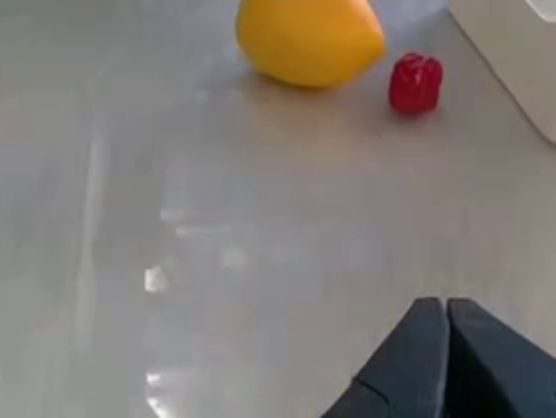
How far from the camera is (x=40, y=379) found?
22.6 cm

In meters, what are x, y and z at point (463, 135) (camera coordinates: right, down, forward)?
(0.097, -0.038, 0.324)

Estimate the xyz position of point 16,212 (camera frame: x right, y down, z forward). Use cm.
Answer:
(-10.4, 0.2, 28.3)

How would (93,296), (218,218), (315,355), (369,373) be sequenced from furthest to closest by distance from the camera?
(218,218) → (93,296) → (315,355) → (369,373)

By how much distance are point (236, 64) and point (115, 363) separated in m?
0.195

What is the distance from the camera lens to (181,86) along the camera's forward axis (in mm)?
351

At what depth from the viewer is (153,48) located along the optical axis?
0.379m

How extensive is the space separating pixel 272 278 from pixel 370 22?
145 mm

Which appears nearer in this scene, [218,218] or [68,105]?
[218,218]

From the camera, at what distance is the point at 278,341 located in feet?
0.770

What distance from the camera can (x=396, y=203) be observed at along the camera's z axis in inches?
11.28

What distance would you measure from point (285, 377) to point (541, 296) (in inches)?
4.26

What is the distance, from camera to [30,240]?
0.272 metres

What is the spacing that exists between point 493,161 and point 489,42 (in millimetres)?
94

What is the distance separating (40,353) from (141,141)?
0.117 m

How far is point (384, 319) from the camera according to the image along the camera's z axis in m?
0.240

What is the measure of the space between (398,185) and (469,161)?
0.042m

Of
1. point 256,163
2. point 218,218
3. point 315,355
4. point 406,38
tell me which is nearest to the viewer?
point 315,355

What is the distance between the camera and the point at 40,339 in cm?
23.7

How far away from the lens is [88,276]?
258mm

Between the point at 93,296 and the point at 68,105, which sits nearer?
the point at 93,296

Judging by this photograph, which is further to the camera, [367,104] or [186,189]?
[367,104]

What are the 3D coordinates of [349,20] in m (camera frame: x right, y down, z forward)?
(0.036, -0.093, 0.316)
